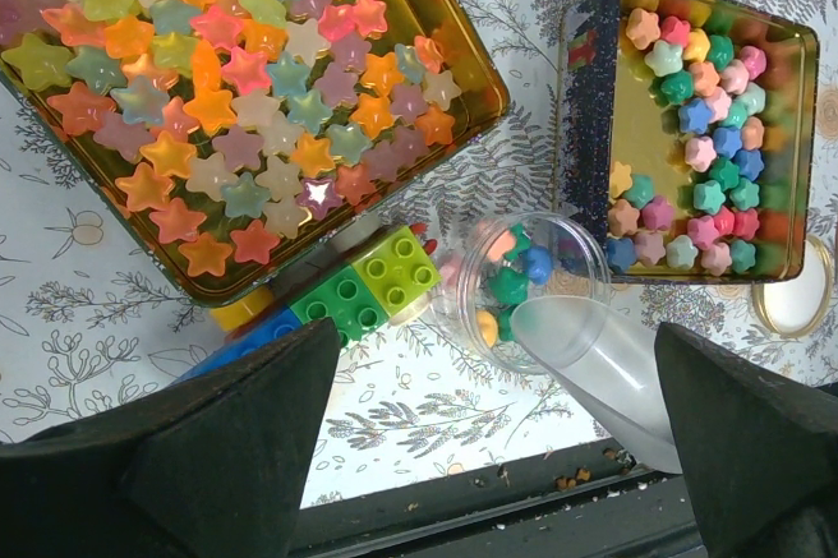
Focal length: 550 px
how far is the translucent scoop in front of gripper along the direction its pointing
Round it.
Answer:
around 5 centimetres
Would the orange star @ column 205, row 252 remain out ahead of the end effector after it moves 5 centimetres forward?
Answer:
yes
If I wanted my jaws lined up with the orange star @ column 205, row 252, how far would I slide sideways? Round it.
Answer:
13 centimetres to the left
